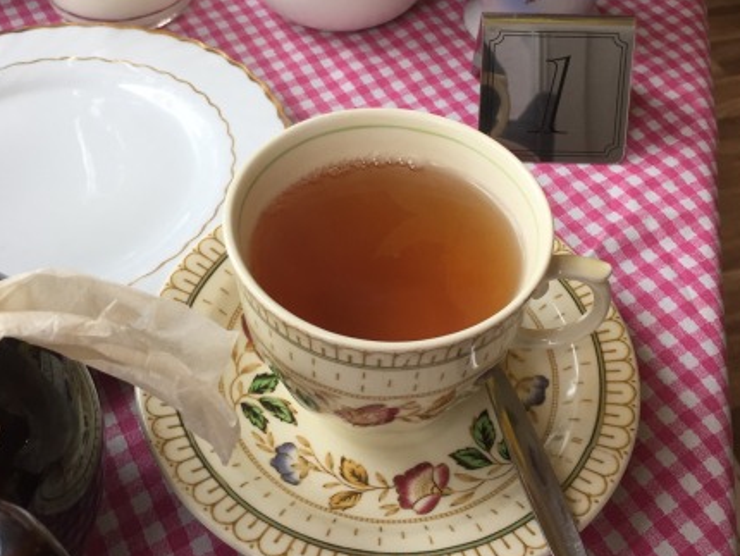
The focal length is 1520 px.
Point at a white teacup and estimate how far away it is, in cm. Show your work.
Location: (420, 360)
Endpoints: (224, 216), (592, 329)
Size in pixels = sqrt((592 - 224)^2 + (329 - 216)^2) = 385 px
Real size: about 11.6 cm
Depth = focal length * real size / size in pixels = 1520 * 11.6 / 385 = 45.8 cm
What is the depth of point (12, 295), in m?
0.42
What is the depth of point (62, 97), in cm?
60.4
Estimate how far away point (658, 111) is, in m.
0.61
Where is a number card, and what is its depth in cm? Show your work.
Location: (556, 85)
Endpoints: (482, 50), (627, 117)
Size in pixels = sqrt((627 - 482)^2 + (117 - 50)^2) = 160 px
Real size: about 6.1 cm
Depth = focal length * real size / size in pixels = 1520 * 6.1 / 160 = 58.0 cm
